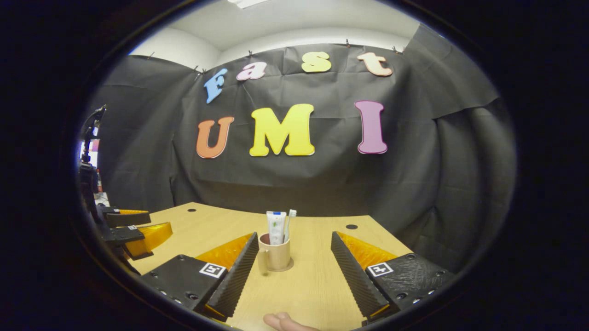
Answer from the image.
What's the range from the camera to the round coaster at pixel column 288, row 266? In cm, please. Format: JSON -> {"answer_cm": 31.4}
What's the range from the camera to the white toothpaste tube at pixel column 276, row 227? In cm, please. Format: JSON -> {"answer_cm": 30.6}
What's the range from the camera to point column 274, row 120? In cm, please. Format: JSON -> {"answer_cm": 78.5}
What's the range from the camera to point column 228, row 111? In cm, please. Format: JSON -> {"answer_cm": 87.2}
